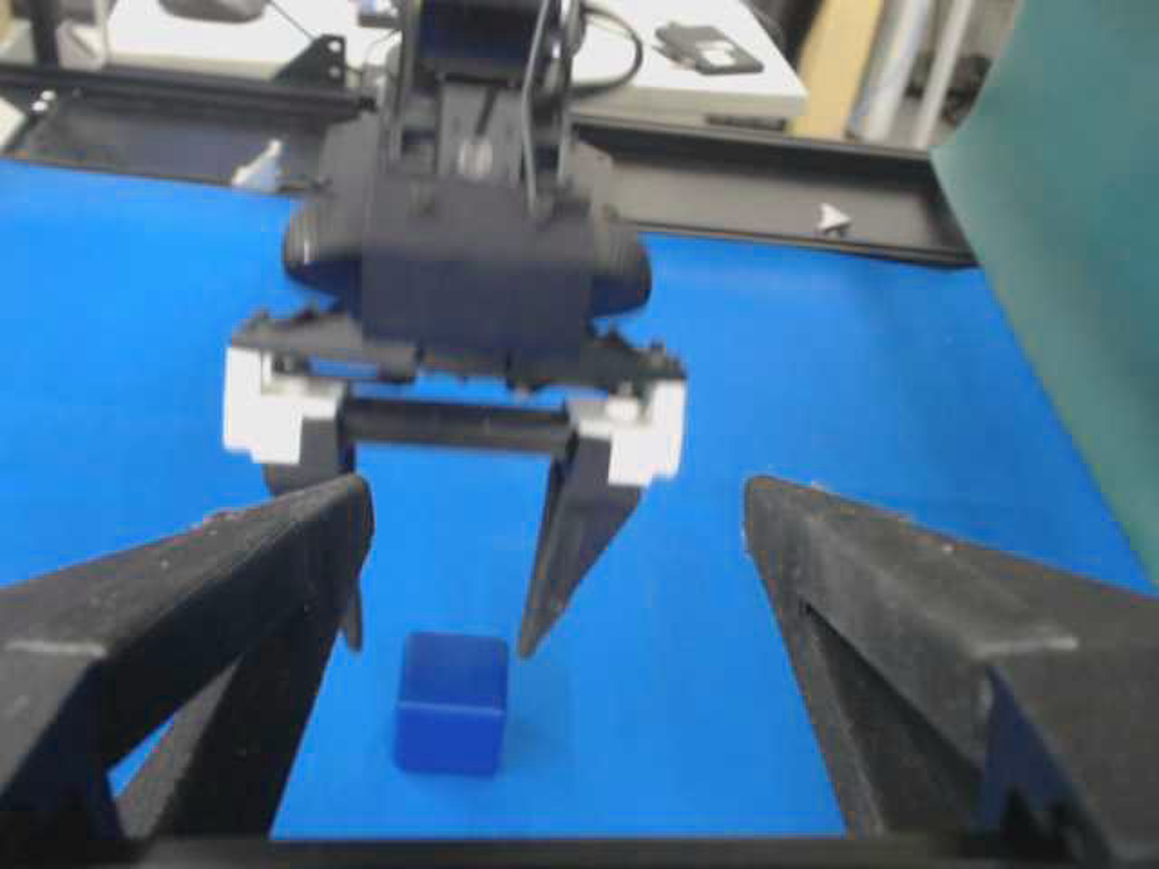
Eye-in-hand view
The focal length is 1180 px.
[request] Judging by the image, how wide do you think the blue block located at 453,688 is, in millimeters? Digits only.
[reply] 38
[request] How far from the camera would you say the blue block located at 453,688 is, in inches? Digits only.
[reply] 16.8
